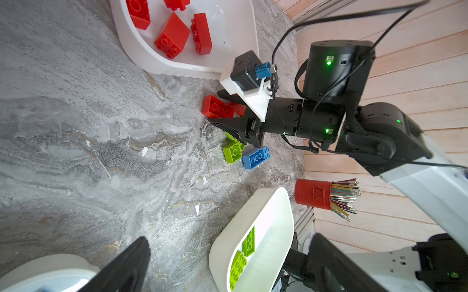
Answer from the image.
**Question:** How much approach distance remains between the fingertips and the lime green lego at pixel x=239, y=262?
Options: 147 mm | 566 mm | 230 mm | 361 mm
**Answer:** 147 mm

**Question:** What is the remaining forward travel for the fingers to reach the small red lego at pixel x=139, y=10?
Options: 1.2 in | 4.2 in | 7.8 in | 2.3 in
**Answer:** 7.8 in

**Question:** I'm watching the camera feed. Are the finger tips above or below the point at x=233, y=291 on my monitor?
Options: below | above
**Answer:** above

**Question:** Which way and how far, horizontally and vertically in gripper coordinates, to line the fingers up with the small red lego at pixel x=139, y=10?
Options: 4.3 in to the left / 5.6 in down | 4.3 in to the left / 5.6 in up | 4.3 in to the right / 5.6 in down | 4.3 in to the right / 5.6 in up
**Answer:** 4.3 in to the left / 5.6 in up

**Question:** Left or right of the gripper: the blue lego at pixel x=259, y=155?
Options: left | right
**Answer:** right

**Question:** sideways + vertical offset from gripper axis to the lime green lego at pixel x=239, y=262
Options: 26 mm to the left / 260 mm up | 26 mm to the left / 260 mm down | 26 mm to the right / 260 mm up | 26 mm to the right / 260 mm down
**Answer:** 26 mm to the right / 260 mm down

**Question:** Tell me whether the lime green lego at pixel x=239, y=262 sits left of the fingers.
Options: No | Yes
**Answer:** No

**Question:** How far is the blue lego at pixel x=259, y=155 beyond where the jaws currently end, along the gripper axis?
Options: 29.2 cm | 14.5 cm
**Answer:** 29.2 cm

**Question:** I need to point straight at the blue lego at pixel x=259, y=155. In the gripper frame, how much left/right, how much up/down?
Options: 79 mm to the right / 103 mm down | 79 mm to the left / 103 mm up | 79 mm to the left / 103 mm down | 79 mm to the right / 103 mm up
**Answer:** 79 mm to the right / 103 mm down

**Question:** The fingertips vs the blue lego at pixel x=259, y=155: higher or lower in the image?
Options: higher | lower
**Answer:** lower

